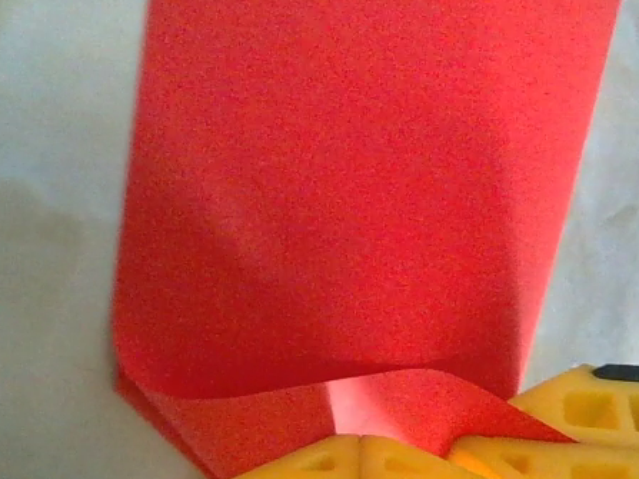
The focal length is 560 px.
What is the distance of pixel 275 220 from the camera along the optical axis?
7.7 centimetres

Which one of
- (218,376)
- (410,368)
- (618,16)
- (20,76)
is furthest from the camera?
(618,16)

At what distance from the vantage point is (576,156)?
127mm

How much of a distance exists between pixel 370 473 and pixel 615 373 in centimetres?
7.5

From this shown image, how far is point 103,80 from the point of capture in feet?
0.196

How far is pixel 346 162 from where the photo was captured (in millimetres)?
83

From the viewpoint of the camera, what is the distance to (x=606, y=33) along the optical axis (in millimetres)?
123

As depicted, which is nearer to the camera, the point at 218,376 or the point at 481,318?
the point at 218,376

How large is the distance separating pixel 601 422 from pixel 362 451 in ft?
0.205

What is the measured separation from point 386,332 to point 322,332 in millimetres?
15

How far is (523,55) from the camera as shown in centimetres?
10.4

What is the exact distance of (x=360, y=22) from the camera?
0.260 ft

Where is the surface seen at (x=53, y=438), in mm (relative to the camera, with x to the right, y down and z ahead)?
(-30, 22, 64)

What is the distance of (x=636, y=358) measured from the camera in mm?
191

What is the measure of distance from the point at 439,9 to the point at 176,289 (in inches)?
2.30

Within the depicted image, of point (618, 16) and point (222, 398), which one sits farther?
point (618, 16)

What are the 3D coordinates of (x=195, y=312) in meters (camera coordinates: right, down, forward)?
(-0.016, 0.009, 0.072)
